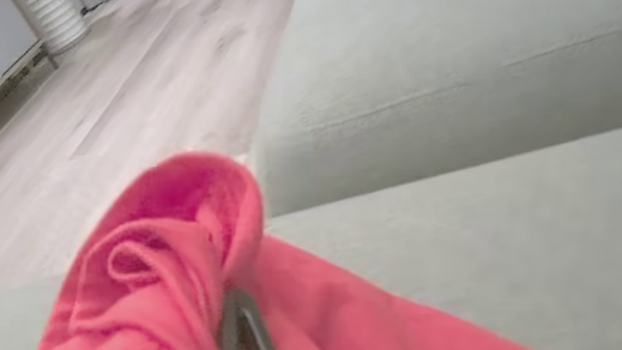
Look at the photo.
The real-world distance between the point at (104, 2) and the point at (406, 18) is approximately 3806mm.
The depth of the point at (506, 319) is 237mm.
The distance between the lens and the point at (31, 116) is 2439mm.
